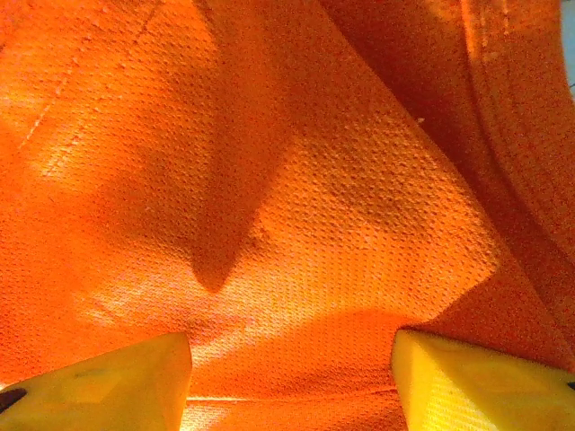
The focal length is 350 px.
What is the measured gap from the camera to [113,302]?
0.10 meters

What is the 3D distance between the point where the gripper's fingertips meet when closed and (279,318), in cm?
1.0

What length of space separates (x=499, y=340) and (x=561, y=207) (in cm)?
3.2

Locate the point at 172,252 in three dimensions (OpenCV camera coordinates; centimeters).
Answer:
(-2.9, 0.9, 8.7)

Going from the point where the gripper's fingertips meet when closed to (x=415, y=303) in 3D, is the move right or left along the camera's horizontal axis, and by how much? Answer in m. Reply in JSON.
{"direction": "right", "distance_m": 0.028}

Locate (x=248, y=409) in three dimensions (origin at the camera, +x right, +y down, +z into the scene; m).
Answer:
(-0.013, 0.062, 0.111)

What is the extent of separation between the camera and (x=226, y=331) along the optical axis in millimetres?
95

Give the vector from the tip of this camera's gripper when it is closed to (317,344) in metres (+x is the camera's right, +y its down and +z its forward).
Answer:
(0.006, -0.001, 0.001)

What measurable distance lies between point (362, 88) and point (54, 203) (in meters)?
0.08

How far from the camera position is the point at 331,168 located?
7.3cm

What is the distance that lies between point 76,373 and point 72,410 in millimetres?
13

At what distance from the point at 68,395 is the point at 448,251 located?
0.08m

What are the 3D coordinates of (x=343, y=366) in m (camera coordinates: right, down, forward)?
(0.015, 0.042, 0.096)

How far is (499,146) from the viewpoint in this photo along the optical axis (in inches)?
2.65

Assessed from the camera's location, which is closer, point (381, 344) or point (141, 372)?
point (141, 372)

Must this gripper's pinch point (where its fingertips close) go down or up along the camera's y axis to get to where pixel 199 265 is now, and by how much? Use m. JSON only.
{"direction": "up", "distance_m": 0.023}

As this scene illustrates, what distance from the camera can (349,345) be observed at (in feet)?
0.31

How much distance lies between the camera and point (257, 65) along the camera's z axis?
2.76 inches

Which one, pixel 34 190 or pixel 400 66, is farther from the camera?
pixel 34 190

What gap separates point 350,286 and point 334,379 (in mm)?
33

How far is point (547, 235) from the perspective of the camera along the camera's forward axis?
0.237 ft

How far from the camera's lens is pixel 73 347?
108 millimetres

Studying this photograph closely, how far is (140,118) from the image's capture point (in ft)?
0.25

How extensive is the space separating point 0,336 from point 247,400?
0.08 metres
